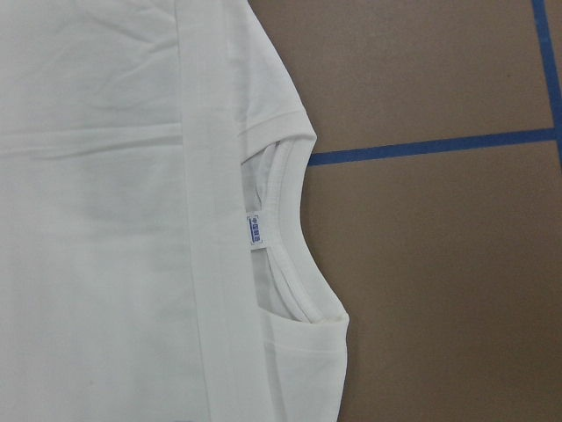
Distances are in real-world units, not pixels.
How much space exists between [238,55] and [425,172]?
0.180 meters

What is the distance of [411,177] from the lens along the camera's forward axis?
1.056ft

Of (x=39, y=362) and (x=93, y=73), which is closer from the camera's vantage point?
(x=39, y=362)

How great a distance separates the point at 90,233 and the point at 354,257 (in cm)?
21.2

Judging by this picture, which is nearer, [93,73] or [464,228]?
[464,228]

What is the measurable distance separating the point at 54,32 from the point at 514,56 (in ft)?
1.271

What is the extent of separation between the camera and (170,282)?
31.9cm

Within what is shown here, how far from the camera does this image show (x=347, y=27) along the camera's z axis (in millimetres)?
339

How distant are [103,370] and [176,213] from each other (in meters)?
0.134

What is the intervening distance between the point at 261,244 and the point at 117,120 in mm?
159

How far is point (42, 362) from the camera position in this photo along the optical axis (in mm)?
317

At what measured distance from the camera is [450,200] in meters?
0.318

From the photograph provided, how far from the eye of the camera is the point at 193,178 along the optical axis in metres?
0.329

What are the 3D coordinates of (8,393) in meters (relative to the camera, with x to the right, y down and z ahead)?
(-0.214, 0.144, 0.315)

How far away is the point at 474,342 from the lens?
12.03 inches

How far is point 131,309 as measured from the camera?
318mm

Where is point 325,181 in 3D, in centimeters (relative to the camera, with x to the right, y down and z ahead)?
(3.5, -2.3, 32.5)

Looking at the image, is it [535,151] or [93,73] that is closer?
[535,151]

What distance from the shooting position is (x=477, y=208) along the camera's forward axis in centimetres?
31.7

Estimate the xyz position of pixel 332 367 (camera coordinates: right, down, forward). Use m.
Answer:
(0.038, 0.119, 0.306)

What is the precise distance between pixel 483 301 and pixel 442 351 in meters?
0.049
